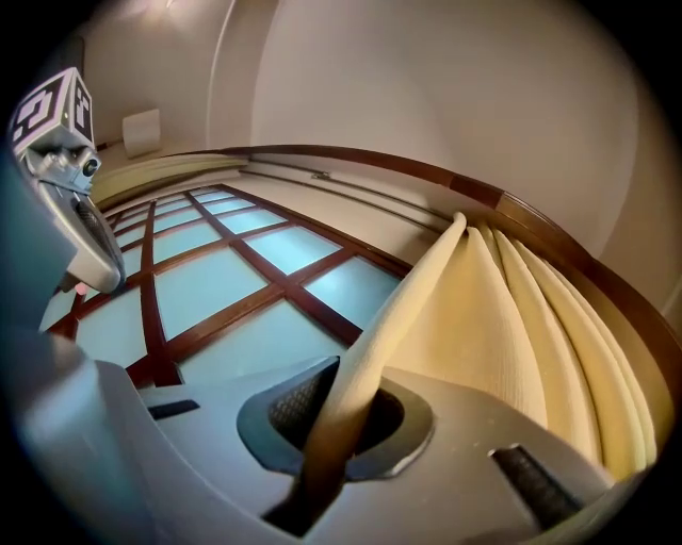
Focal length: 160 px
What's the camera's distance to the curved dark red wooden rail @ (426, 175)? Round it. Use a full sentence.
In this image, the depth of the curved dark red wooden rail @ (426, 175) is roughly 50 centimeters.

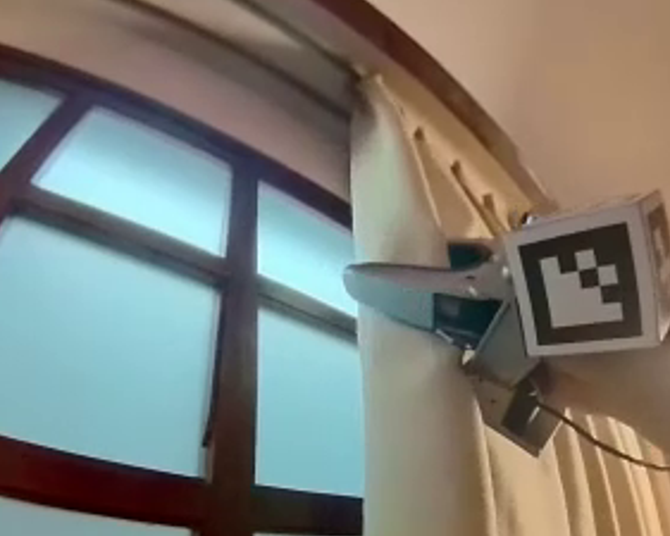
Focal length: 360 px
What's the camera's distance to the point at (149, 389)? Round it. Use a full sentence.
In this image, the depth of the point at (149, 389) is roughly 26 centimeters.

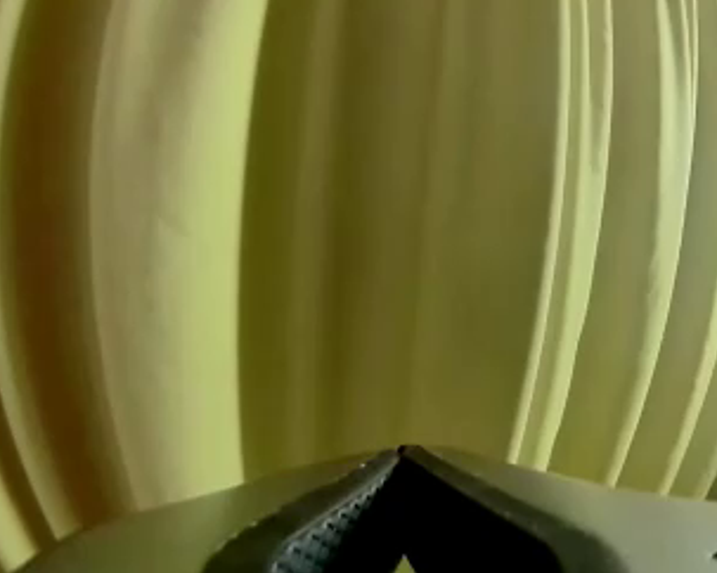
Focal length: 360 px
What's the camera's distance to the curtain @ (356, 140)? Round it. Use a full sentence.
In this image, the depth of the curtain @ (356, 140) is roughly 40 centimeters.

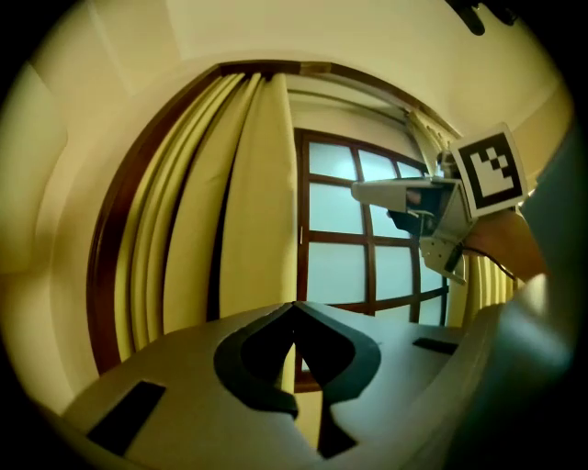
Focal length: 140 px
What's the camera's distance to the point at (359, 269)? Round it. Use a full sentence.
In this image, the depth of the point at (359, 269) is roughly 49 centimeters.

